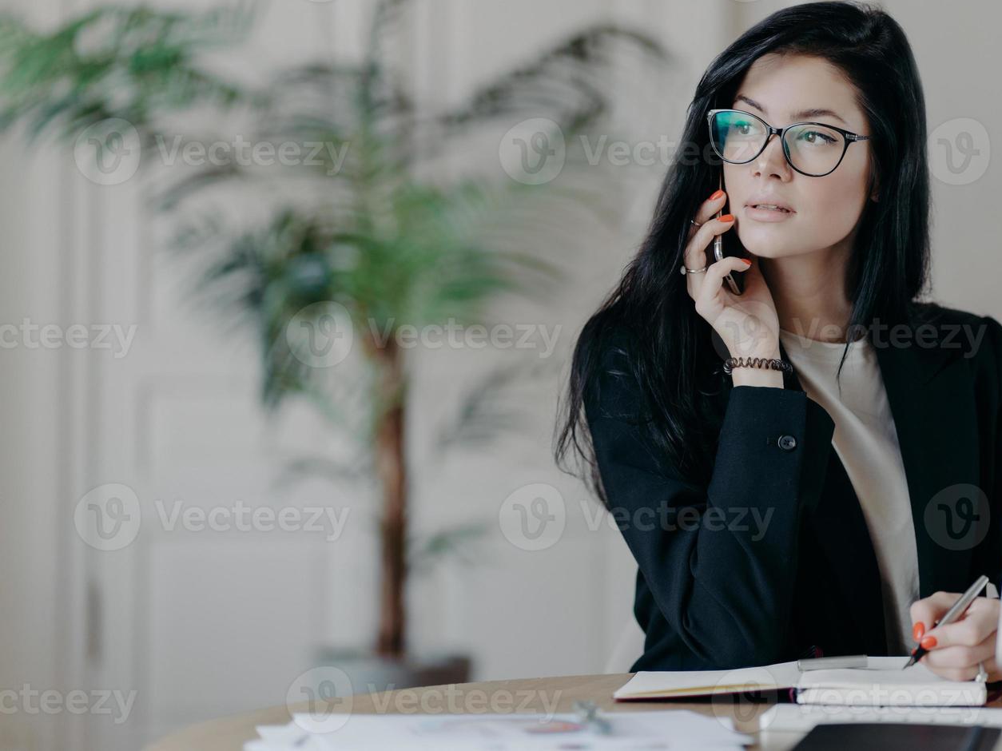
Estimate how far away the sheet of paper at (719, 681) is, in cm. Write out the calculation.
Opposite edges: (620, 687), (800, 677)
Physical size across the line of sight ≈ 13.3 cm
Size in pixels = √((800 - 620)² + (687 - 677)²) = 180 px
Focal length ≈ 3040 px
Distance from the camera = focal length · physical size / size in pixels = 3040 · 13.3 / 180 = 224.6 cm
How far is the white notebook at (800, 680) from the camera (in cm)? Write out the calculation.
Opposite edges: (620, 687), (986, 687)
Physical size across the line of sight ≈ 26.6 cm
Size in pixels = 986 - 620 = 366 px
Distance from the camera = focal length · physical size / size in pixels = 3040 · 26.6 / 366 = 220.9 cm
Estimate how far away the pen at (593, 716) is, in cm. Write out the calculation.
Opposite edges: (577, 703), (611, 734)
Physical size across the line of sight ≈ 3.2 cm
Size in pixels = √((611 - 577)² + (734 - 703)²) = 46 px
Distance from the camera = focal length · physical size / size in pixels = 3040 · 3.2 / 46 = 211.5 cm
